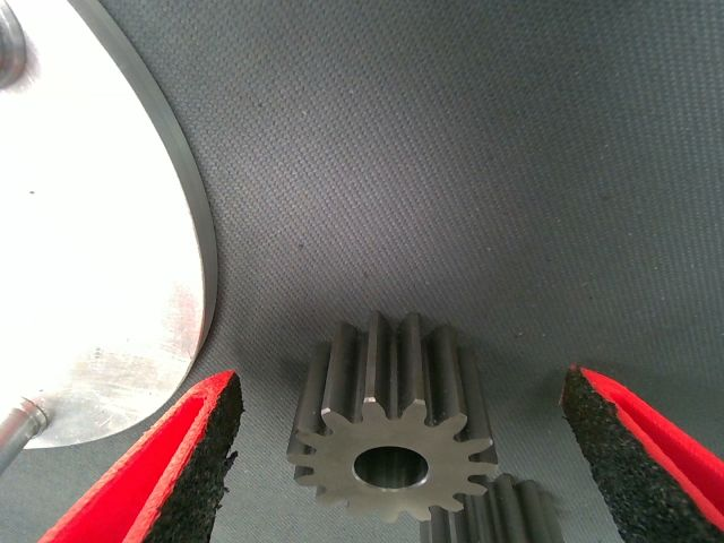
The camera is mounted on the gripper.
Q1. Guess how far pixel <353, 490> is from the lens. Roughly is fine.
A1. 9 cm.

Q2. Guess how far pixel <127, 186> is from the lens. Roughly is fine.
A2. 7 cm.

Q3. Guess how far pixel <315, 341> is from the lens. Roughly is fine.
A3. 10 cm.

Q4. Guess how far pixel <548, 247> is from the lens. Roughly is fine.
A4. 8 cm.

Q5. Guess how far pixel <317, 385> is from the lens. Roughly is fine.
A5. 9 cm.

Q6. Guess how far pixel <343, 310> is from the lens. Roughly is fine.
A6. 9 cm.

